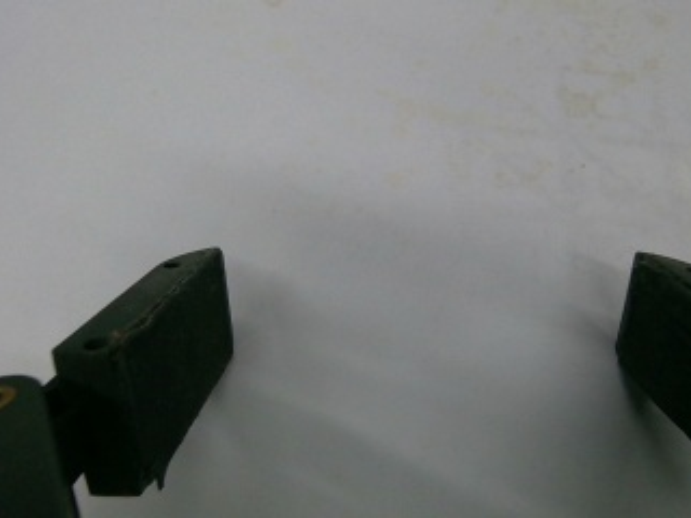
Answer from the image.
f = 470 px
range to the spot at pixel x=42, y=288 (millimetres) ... 114
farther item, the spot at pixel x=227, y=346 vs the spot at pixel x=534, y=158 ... spot at pixel x=534, y=158
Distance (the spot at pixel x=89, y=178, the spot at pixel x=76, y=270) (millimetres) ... 27
